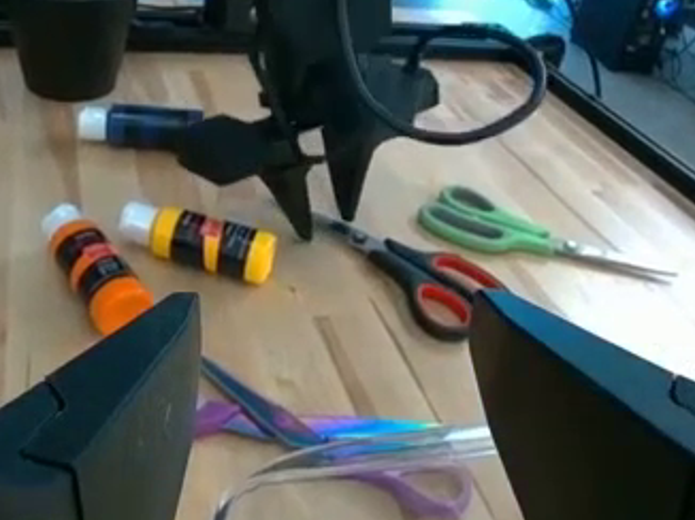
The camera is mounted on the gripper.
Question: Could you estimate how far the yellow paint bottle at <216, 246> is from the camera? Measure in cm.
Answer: approx. 43.4 centimetres

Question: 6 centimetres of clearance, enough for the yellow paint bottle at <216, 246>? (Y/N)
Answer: Y

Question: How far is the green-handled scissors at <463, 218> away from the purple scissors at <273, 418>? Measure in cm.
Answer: approx. 25.0 centimetres

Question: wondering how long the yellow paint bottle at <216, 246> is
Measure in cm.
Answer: approx. 10.4 centimetres

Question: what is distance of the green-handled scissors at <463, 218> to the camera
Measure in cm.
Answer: approx. 53.7 centimetres

